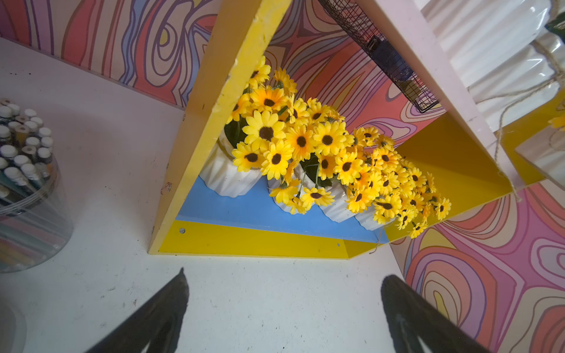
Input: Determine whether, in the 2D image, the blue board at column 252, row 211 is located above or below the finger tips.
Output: Above
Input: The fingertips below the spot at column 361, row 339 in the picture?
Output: No
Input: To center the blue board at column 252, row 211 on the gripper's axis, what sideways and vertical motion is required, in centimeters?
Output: Left 4.8 cm, down 9.8 cm
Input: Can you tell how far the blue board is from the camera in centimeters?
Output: About 30.4 cm
